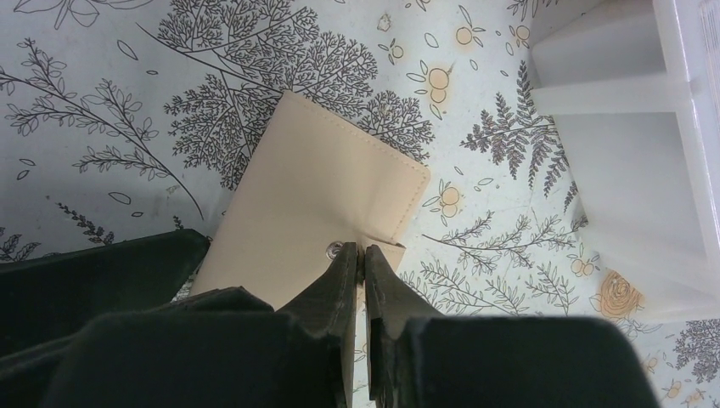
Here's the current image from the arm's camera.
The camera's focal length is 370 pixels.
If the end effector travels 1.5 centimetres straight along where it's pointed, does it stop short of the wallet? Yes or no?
Yes.
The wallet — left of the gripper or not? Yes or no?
Yes.
